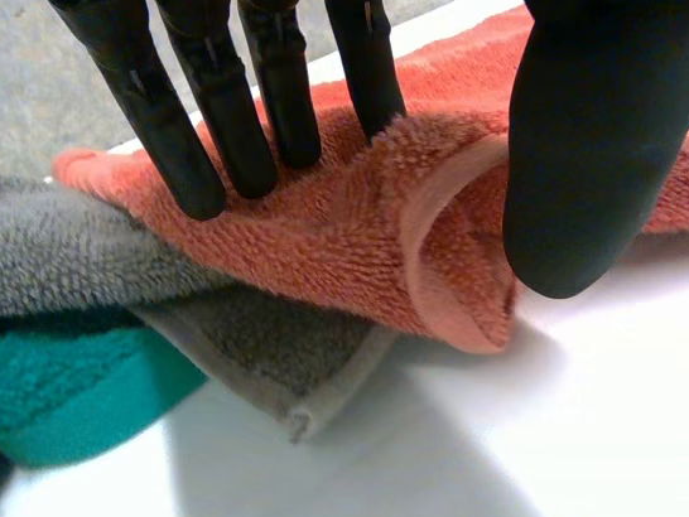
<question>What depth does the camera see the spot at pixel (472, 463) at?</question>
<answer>It's roughly 0.106 m from the lens.</answer>
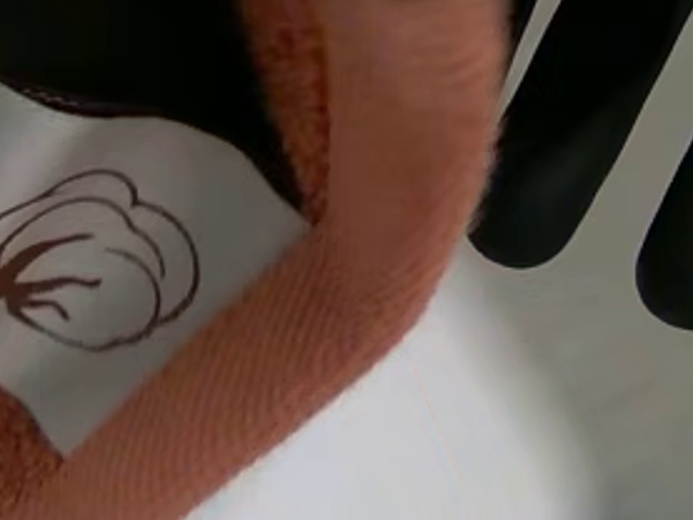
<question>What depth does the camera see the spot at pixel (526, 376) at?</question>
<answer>It's roughly 0.662 m from the lens.</answer>
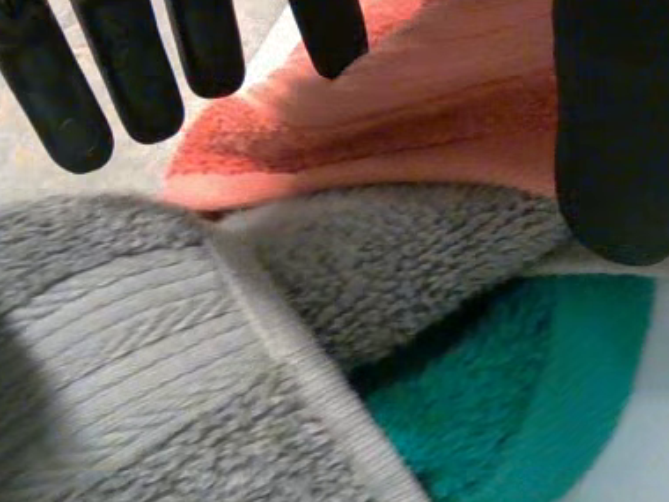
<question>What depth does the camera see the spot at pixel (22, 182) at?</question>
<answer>It's roughly 0.533 m from the lens.</answer>
